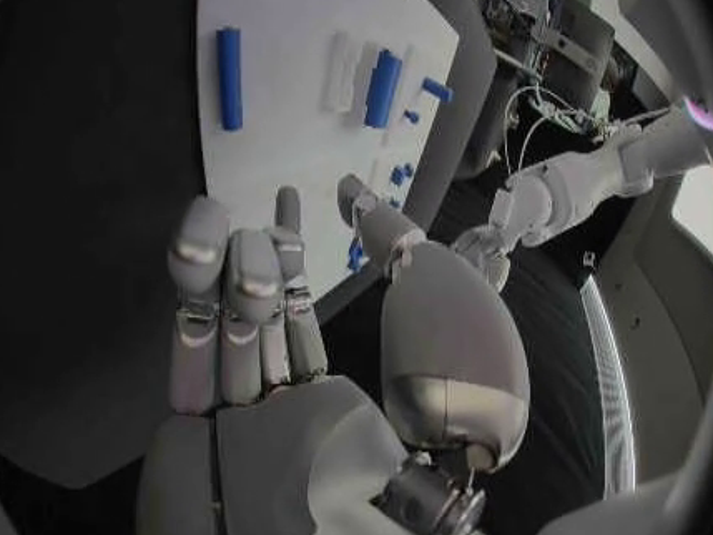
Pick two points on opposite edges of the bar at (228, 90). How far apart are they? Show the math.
True span ≈ 5.0 cm
Edge pixels: (227, 27), (230, 130)
Span in the image = sqrt((230 - 227)^2 + (130 - 27)^2) = 103 px
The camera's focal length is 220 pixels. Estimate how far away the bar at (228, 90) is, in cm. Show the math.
Distance from the camera = focal length * true span / span in the image = 220 * 5.0 / 103 = 10.7 cm
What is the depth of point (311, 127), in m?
0.188
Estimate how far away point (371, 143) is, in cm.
26.3
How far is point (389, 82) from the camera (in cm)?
18.0
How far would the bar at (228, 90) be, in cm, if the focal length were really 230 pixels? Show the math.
Distance from the camera = focal length * true span / span in the image = 230 * 5.0 / 103 = 11.2 cm
